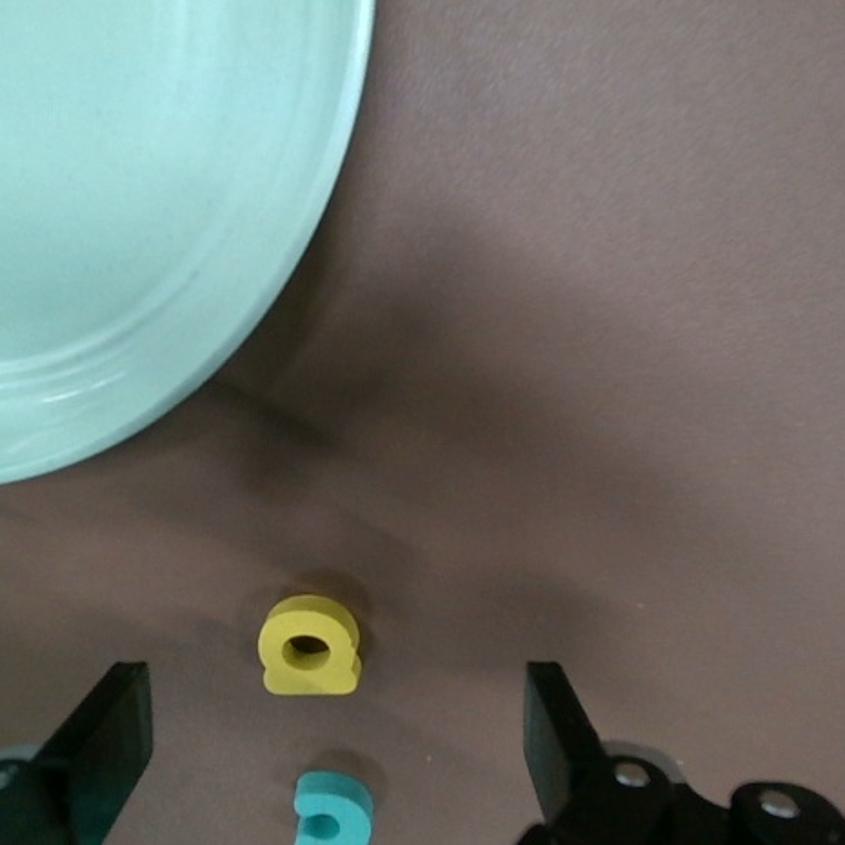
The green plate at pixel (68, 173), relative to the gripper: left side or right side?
Left
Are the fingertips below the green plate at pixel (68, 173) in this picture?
Yes
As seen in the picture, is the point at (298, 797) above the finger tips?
No
